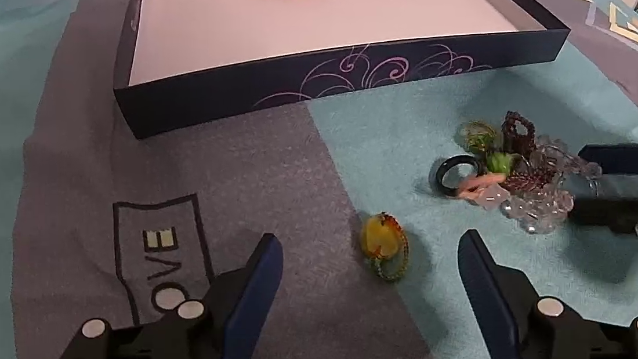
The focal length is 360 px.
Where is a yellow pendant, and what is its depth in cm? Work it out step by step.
Pixel: (383, 247)
Edges: (372, 215), (399, 279)
Span in the image = sqrt((399 - 372)^2 + (279 - 215)^2) = 69 px
True span ≈ 2.7 cm
Depth = focal length * true span / span in the image = 360 * 2.7 / 69 = 14.1 cm
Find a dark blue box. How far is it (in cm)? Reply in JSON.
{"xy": [344, 75], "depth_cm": 18.0}
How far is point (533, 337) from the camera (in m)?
0.07
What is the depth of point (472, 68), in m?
0.22
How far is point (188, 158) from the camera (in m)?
0.15
